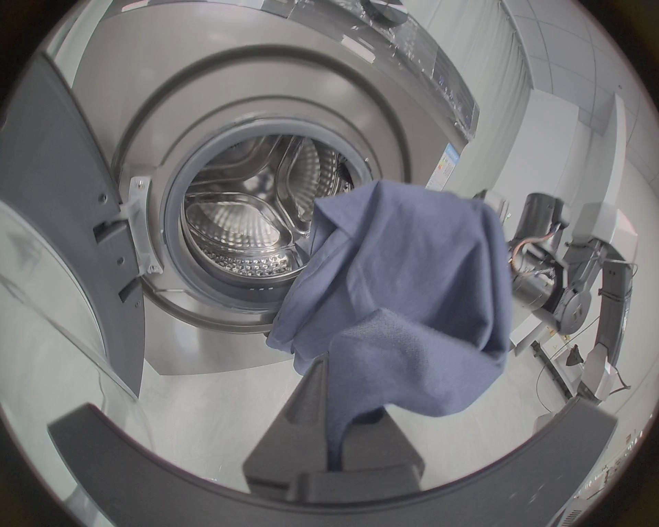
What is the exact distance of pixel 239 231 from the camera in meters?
0.503

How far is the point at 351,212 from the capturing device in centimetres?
18.9

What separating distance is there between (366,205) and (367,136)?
0.110 m

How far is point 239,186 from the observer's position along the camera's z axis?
1.393 feet

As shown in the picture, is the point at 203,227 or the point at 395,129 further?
the point at 203,227

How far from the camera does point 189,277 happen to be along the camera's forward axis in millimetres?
214

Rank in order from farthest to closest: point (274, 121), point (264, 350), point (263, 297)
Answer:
point (264, 350)
point (263, 297)
point (274, 121)

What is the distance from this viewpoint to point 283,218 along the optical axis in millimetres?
541

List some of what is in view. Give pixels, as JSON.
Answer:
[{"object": "fabric", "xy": [413, 287]}]

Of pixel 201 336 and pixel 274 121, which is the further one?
pixel 201 336

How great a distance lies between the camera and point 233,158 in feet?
1.213

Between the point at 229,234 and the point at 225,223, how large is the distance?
35mm

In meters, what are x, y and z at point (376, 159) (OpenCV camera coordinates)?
(0.069, -0.149, 0.231)

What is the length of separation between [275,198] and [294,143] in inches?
6.30

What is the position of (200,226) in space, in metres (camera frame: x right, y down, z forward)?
(-0.362, -0.102, 0.437)

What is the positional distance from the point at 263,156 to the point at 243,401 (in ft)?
2.174

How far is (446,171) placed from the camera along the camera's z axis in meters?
0.295

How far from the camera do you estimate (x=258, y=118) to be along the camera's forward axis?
14.0cm
